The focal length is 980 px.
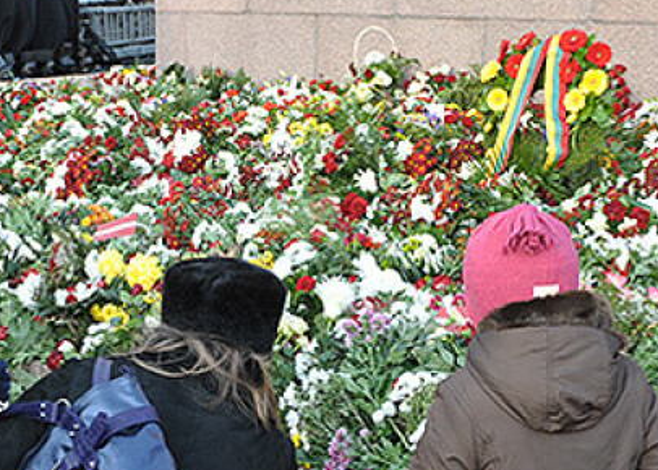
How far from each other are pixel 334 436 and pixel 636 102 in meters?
3.25

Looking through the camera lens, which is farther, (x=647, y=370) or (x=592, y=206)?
(x=592, y=206)

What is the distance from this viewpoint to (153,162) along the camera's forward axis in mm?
5637

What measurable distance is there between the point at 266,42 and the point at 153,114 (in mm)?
1334

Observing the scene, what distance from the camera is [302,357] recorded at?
10.9 feet

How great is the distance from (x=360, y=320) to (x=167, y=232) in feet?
4.04

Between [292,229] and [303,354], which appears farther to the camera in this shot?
[292,229]

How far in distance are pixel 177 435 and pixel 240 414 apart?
12 centimetres

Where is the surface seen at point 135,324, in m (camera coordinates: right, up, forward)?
(-0.73, -0.34, 3.65)

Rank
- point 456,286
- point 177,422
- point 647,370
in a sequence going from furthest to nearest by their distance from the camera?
point 456,286
point 647,370
point 177,422

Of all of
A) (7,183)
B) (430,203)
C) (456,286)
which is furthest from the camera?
(7,183)

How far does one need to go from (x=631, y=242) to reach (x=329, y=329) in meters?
1.24

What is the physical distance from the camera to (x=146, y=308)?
3757 millimetres

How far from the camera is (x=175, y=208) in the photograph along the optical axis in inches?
179

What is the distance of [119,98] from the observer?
23.2 feet

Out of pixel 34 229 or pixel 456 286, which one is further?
pixel 34 229

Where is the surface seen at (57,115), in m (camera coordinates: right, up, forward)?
(-1.85, 0.81, 6.58)

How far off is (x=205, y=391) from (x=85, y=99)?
581 cm

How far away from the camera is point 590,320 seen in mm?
1834

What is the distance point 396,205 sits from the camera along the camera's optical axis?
4462mm

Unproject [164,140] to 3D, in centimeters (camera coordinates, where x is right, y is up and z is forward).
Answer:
(-99, 57, 585)

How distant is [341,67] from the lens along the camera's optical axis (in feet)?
22.4

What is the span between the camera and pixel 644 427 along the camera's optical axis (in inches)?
72.4
